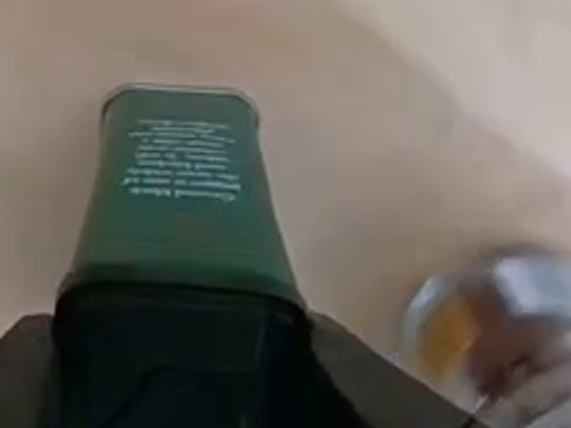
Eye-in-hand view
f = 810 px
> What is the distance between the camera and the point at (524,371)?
roughly 6.3 in
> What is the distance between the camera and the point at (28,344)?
roughly 3.5 in
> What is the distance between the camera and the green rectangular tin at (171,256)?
roughly 4.0 in
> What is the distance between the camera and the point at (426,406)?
roughly 3.2 in
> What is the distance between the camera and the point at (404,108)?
roughly 7.0 in
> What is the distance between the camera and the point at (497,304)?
roughly 7.0 in
